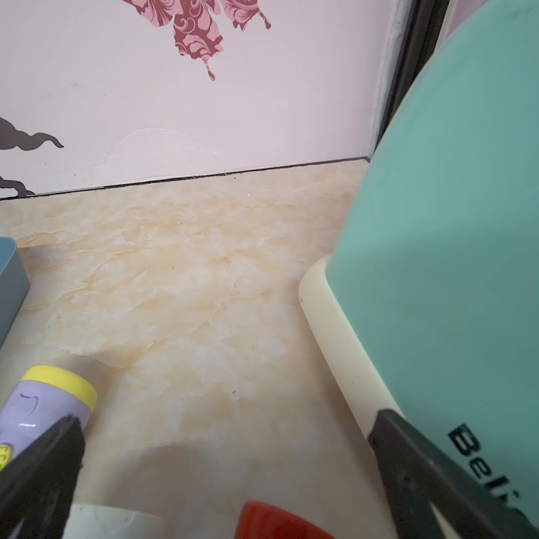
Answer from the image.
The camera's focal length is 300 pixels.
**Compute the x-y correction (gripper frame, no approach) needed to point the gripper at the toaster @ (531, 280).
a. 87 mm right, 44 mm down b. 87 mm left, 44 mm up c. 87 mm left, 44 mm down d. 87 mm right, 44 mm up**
d. 87 mm right, 44 mm up

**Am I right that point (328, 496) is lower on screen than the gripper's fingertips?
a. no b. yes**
b. yes

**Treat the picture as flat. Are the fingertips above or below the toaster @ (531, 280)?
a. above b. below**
b. below

